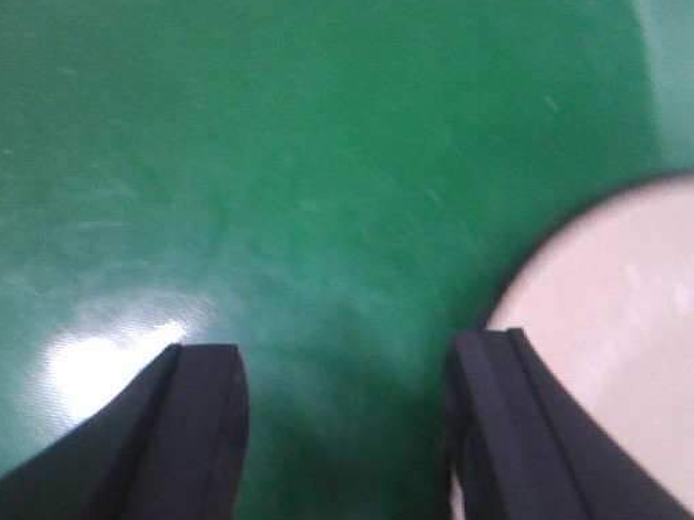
Looking at this photo, what's the depth of the spot at (515, 245)? Answer: ~26.9 cm
So how far away from us is the cream disk near (663, 365) in this picture? Answer: ~24.3 cm
Of the two, the spot at (178, 473) and the spot at (184, 237), which is closest to the camera? Answer: the spot at (178, 473)
Work out how far the spot at (235, 435) is from the camera's viewpoint. Answer: ~9.7 cm
From the camera's point of view, is the spot at (376, 478) more than 10 cm away? Return a boolean. Answer: true
The spot at (417, 134) closer than 10 cm to the lens? Return a boolean. Answer: false
